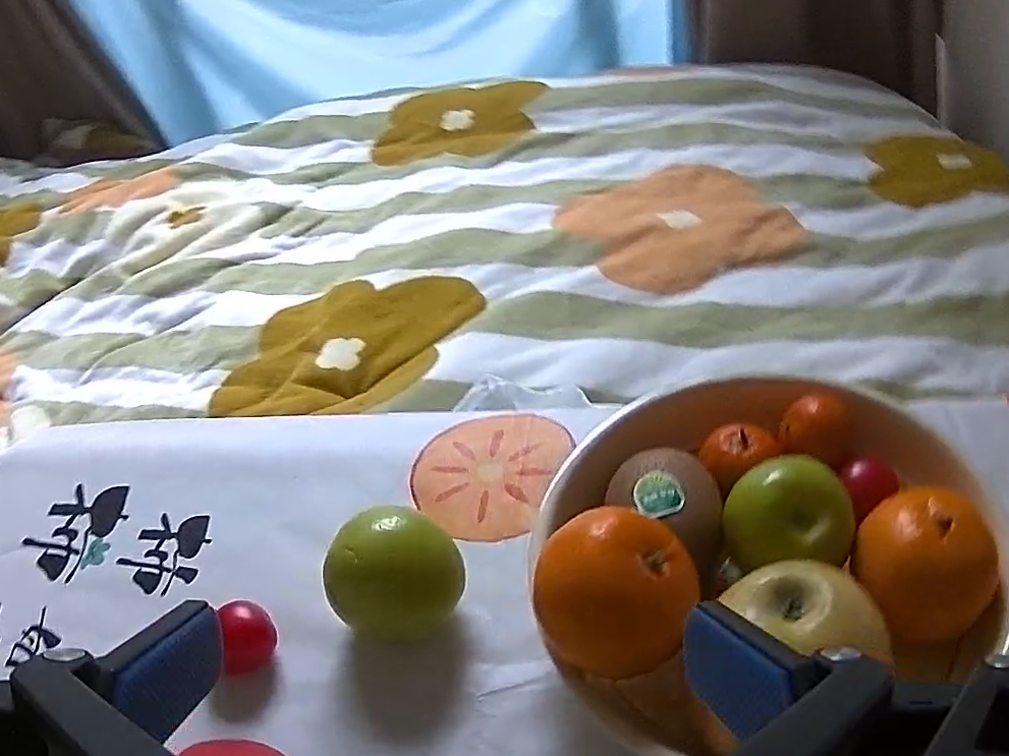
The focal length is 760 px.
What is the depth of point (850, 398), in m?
0.312
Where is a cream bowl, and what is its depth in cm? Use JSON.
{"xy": [565, 477], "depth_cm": 31.2}
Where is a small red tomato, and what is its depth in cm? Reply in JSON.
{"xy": [246, 637], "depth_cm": 30.2}
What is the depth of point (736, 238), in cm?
79.0
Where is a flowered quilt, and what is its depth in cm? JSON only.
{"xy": [540, 233], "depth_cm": 85.9}
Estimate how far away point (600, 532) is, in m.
0.244
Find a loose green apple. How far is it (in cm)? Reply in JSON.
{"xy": [394, 574], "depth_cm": 28.6}
